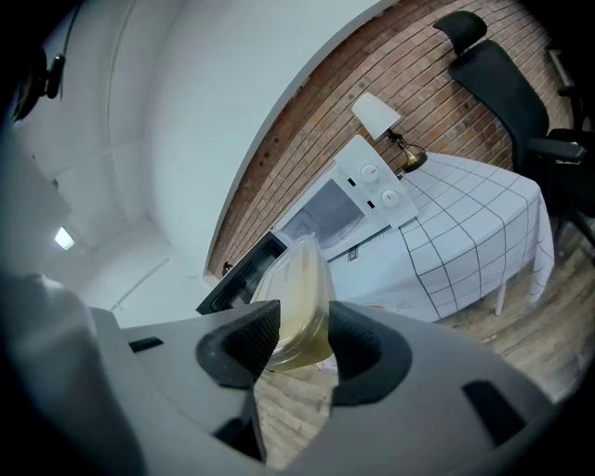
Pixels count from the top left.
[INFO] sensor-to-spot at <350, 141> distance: 10.2 inches
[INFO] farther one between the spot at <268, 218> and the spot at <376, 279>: the spot at <268, 218>
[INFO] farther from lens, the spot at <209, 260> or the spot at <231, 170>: the spot at <209, 260>
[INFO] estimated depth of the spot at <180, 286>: 76.0 inches
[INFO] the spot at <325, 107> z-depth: 22.5 inches
